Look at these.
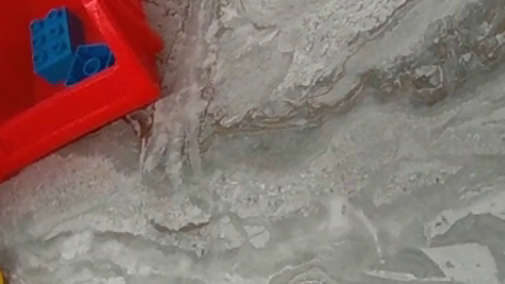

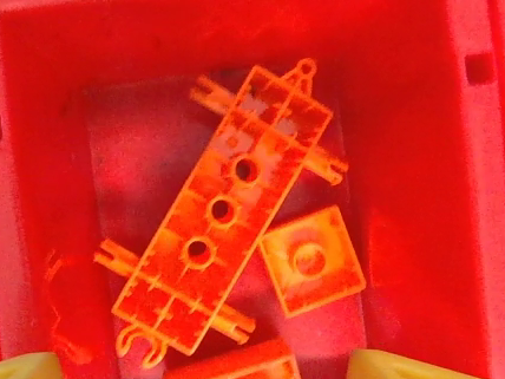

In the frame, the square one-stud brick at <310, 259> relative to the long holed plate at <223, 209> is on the right.
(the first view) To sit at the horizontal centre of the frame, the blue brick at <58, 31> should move right.
